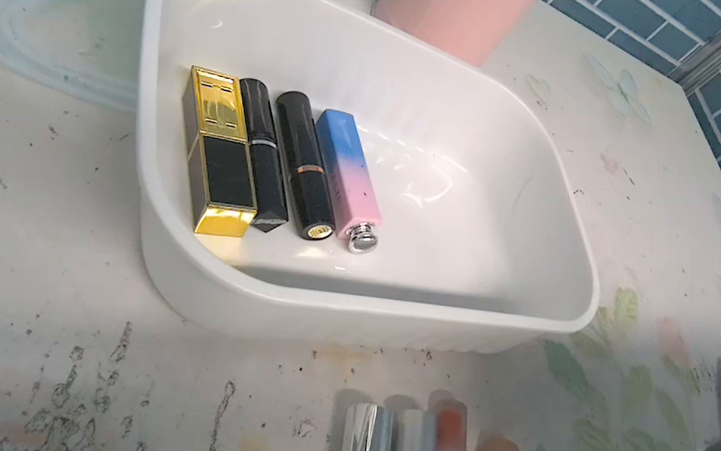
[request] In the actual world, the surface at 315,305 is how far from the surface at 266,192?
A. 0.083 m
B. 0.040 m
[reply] A.
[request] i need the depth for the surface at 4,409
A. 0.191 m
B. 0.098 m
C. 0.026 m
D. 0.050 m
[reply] A.
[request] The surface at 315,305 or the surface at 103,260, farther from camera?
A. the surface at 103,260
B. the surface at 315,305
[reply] A.
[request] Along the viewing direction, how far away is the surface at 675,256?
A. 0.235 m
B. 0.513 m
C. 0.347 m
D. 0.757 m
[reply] B.
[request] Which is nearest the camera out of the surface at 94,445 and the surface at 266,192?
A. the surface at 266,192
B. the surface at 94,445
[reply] B.
